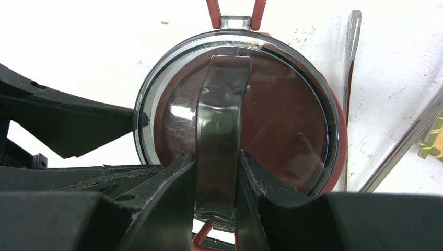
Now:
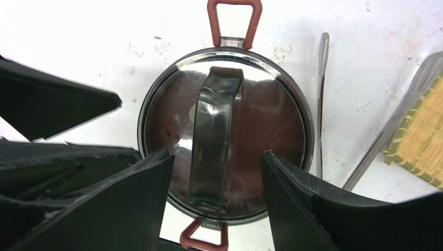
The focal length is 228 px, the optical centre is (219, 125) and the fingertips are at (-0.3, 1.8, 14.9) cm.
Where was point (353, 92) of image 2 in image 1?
[386, 77]
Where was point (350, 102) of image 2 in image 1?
[381, 88]
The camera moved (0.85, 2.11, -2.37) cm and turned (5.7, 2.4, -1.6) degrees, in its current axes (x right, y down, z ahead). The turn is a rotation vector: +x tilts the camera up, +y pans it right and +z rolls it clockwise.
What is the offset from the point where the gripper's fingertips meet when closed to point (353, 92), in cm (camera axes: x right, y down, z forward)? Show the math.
Match in image 1: (386, 77)
Lens distortion: small
Corrected for the turn = (386, 77) rotated by (-5.7, -2.4, 1.6) degrees = (370, 106)
Shift in x = 370 - 353 = 17 px
Pixels from centre = 370 - 219 = 151 px
Depth = (focal length × move right - pixels from centre × move ahead) / shift = (228 × 0.85 - 151 × (-2.37)) / 17 = (193.8 - (-357.87)) / 17 = 551.67 / 17 = 32.5 cm
Right of the camera ≈ 19.4 cm
Down from the camera ≈ -4.7 cm
Offset = (right, down, depth) - fingertips = (19.4, -4.7, 32.5) - (-0.3, 1.8, 14.9) = (19.7, -6.5, 17.6) cm
Between the fingers? no
